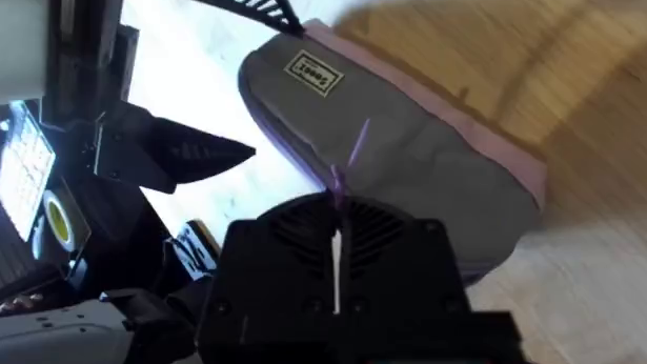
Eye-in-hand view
I want to know how far the bag near x=413, y=170 is from the camera. Roughly is fine.
=> Approx. 22 centimetres
Figure out the depth difference between the point at x=32, y=218 and the closer point at x=65, y=116
Roughly is fine.
=> Approx. 53 centimetres
Along the viewing direction, how far away is the point at x=275, y=150? Roughly is fine.
=> Approx. 39 centimetres
Less than 60 centimetres between the lens and the point at x=501, y=127? (yes/no)
=> Yes
